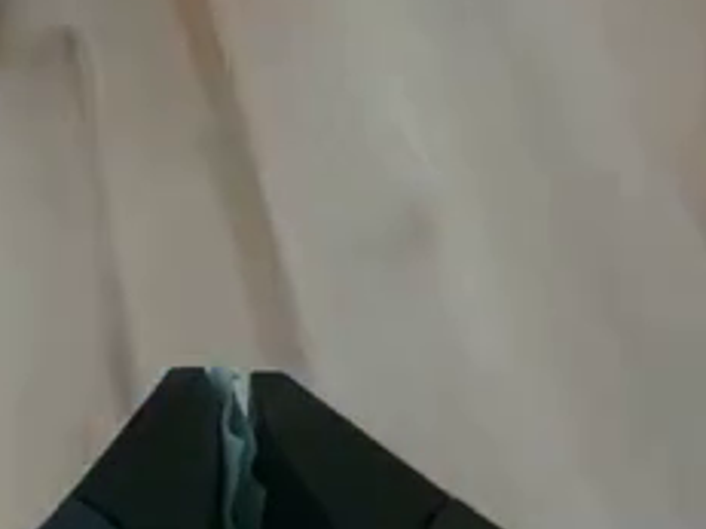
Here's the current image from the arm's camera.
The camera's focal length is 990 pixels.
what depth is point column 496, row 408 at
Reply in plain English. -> It's 0.220 metres away.
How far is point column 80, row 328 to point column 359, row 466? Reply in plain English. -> ~0.183 metres
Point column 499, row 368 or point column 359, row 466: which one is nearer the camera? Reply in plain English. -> Point column 359, row 466 is in front.
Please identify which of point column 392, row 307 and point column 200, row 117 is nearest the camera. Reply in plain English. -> Point column 392, row 307 is nearer the lens.
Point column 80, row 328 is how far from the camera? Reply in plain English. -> The camera is 0.251 metres from point column 80, row 328.
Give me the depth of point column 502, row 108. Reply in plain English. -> 0.251 metres, roughly.
